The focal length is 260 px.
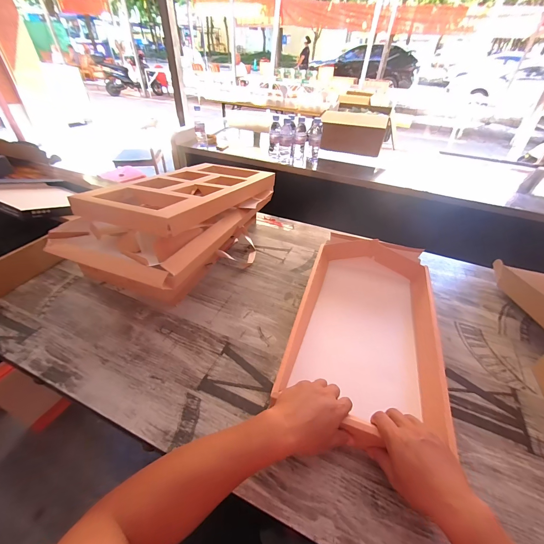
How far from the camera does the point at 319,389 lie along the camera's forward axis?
1.315ft

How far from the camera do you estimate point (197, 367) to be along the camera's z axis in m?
0.521

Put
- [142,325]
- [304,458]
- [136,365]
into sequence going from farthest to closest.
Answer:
[142,325], [136,365], [304,458]

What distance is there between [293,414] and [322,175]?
1.152 m

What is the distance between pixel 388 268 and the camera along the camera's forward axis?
2.390 ft

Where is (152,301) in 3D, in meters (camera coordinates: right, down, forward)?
(-0.299, 0.074, 0.655)

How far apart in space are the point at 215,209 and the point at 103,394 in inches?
16.75

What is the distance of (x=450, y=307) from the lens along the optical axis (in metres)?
0.679

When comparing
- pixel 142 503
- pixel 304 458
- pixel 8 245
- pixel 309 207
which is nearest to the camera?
pixel 142 503

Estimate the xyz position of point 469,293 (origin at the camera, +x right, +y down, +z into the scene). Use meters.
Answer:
(0.545, 0.060, 0.722)

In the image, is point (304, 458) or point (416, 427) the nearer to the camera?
point (416, 427)

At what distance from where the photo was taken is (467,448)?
1.421 feet

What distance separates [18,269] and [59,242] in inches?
11.79

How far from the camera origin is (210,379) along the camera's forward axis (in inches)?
19.69

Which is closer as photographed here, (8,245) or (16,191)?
(8,245)

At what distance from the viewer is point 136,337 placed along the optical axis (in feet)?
1.867

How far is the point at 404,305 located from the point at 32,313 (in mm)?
903

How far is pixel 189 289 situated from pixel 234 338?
0.201 m

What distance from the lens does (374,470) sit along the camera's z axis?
1.336 feet

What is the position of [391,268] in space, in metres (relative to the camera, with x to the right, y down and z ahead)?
(0.333, -0.010, 0.727)

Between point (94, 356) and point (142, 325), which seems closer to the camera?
point (94, 356)

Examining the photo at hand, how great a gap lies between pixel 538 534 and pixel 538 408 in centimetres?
21.4

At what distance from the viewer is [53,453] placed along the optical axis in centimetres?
102.3
